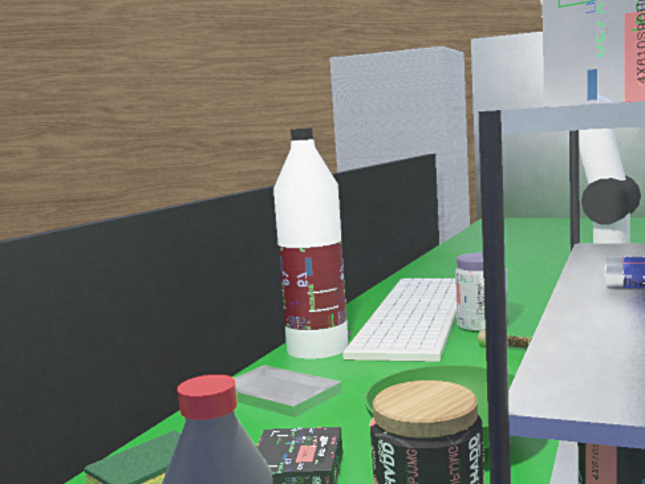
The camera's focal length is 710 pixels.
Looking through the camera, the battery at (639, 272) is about 56 cm away.
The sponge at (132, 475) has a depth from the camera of 61 cm.
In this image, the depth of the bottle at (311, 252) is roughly 94 cm.
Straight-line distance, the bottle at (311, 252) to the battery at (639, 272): 47 cm.
